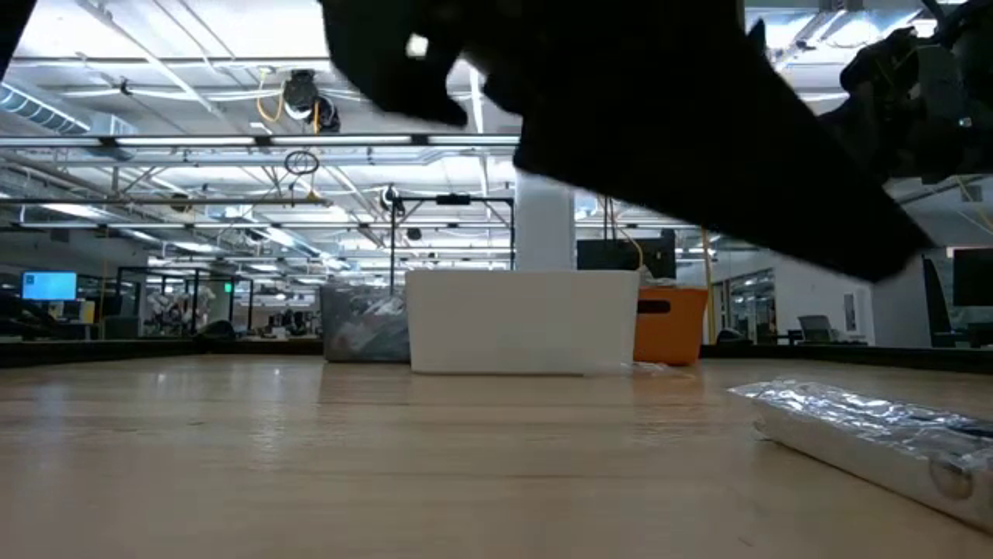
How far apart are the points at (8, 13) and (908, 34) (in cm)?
63.8
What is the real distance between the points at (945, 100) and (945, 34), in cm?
10.6
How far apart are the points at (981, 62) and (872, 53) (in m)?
0.075
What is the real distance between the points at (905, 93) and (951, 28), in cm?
13.6
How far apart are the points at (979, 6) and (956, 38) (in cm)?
2.3
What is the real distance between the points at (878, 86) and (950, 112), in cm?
10.9
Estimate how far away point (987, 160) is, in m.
0.372
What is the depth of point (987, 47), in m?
0.381
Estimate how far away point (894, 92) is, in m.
0.382
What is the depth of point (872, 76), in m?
0.407
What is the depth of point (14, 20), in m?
0.342
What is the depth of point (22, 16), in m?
0.343
